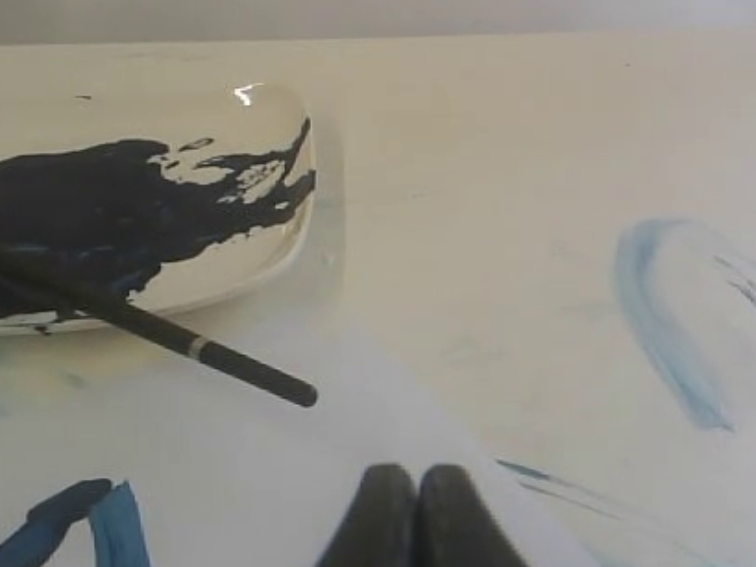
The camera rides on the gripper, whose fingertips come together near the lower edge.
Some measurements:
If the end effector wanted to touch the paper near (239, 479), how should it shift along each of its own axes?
Left: 0.056 metres, down: 0.103 metres and forward: 0.181 metres.
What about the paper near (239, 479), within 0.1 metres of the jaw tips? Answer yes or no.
No.
